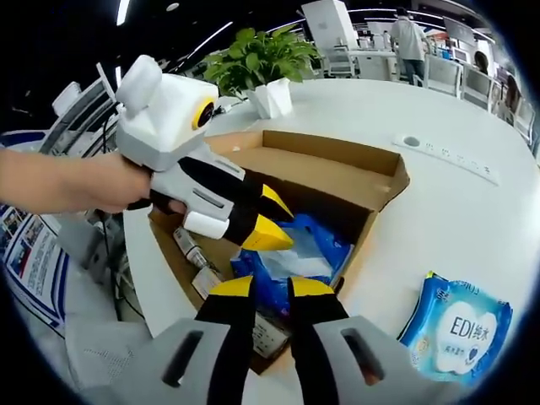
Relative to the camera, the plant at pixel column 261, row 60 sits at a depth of 0.388m.
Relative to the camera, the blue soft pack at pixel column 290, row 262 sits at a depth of 0.168m.
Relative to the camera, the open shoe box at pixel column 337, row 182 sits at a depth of 0.191m.
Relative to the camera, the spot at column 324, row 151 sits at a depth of 0.306m.
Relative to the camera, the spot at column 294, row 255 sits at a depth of 0.172m.
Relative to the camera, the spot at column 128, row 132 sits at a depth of 0.084m.
